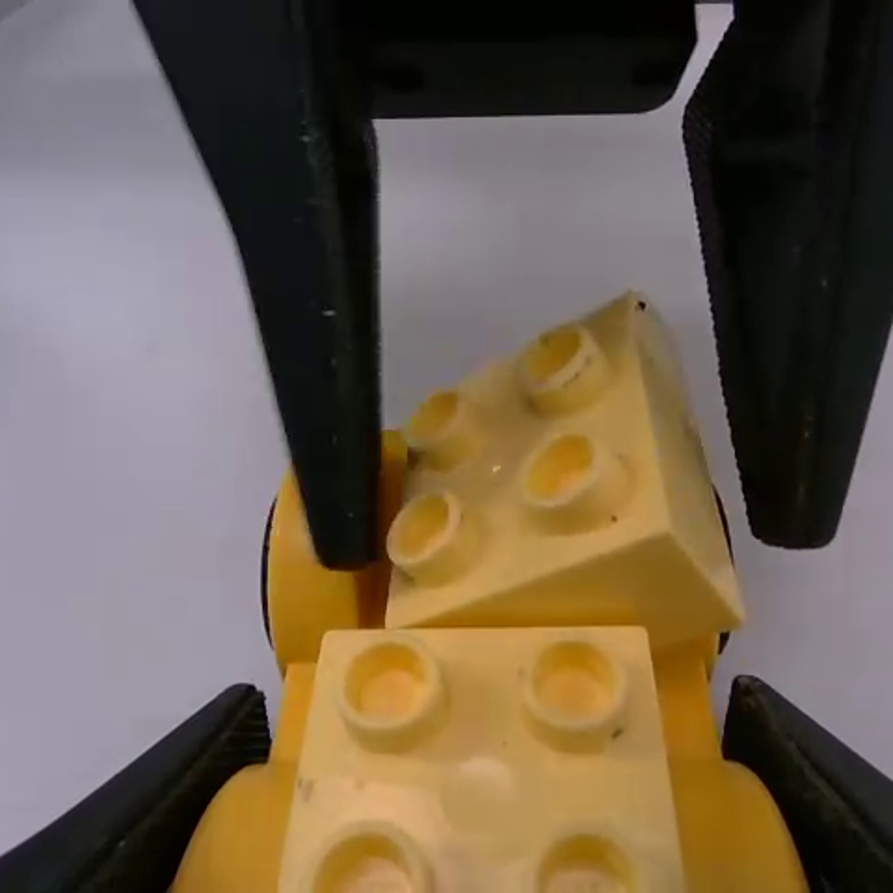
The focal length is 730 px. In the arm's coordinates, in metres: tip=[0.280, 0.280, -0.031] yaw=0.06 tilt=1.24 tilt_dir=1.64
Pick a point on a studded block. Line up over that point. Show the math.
Studded block: pixel (484, 756)
Going straight down, the gripper lands at: (493, 722)
Offset right in the picture ≈ 0.000 m
Offset up in the picture ≈ -0.016 m
Picture right, in the arm's axes = (cos(yaw), sin(yaw)) = (cos(0.06), sin(0.06)) = (0.998, 0.060)
Picture up, in the arm's axes = (-sin(yaw), cos(yaw)) = (-0.060, 0.998)
Move = offset right × picture right + offset up × picture up = 0.000 × (0.998, 0.060) + (-0.016) × (-0.060, 0.998) = (0.001, -0.016) m
Goal = tip + move = (0.280, 0.280) + (0.001, -0.016) = (0.281, 0.264) m
Distance to move = √(0.001² + (-0.016)²) = 0.016 m
Lined up before the move (within 0.02 m)? 0.016 < 0.02, so yes
